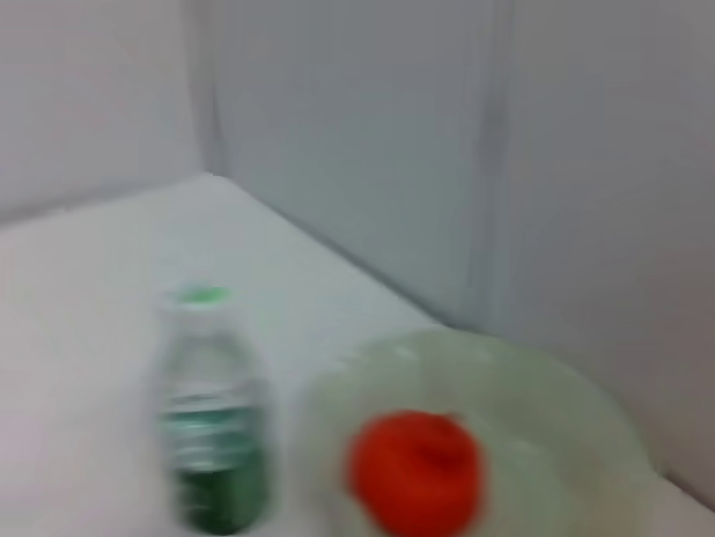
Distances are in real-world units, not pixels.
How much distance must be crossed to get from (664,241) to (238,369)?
27.5 cm

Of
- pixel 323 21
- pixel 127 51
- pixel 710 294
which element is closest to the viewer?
pixel 710 294

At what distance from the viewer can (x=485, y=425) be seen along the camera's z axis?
52.5cm

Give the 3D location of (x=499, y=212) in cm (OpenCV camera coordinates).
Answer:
(11.0, -4.4, 54.2)

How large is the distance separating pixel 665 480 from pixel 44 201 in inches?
25.50

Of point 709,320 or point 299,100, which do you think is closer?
point 709,320

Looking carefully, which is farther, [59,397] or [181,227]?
[181,227]

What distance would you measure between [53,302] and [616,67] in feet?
1.663

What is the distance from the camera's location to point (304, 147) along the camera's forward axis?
722mm

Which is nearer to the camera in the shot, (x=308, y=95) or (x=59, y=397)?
(x=59, y=397)

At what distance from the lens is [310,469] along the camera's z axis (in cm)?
49.4

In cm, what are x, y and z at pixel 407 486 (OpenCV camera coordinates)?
(3.0, 13.1, 42.2)

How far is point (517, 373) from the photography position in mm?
521

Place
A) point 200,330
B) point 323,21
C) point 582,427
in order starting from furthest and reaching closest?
point 323,21 > point 582,427 > point 200,330

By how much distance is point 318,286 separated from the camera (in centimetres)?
68.5

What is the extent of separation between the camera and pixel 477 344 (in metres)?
0.528

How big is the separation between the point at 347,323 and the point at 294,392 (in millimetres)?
102

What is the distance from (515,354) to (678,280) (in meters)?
0.130

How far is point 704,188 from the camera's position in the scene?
40.9 cm

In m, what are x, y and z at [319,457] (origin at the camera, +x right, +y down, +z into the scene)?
(-0.024, 0.119, 0.441)

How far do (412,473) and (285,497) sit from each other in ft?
0.325

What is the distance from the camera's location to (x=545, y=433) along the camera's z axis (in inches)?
19.98

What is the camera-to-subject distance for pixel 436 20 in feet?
1.707
